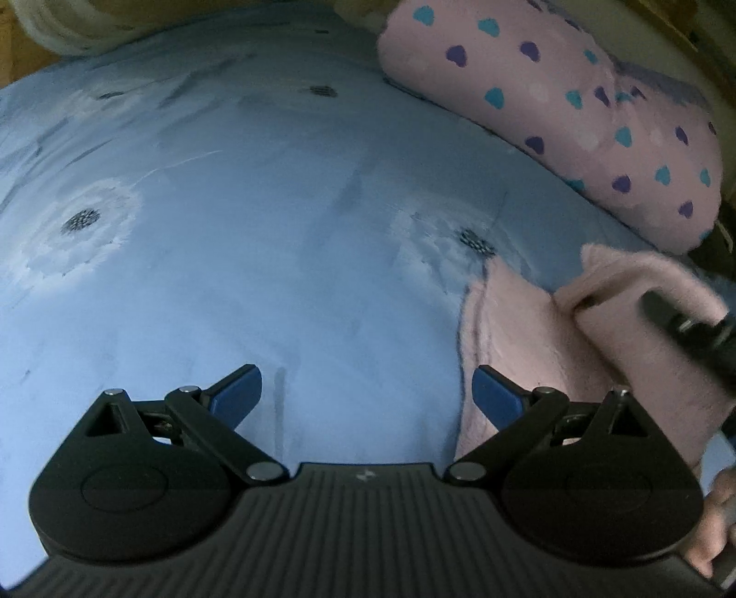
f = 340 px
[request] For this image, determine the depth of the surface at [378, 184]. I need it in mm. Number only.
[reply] 362
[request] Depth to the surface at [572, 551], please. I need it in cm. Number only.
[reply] 3.4
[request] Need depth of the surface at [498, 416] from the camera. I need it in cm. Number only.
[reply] 11.4
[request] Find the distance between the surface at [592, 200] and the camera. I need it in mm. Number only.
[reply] 585
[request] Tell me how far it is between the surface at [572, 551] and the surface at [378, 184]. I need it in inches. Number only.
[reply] 14.3
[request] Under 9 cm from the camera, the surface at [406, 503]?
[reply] yes
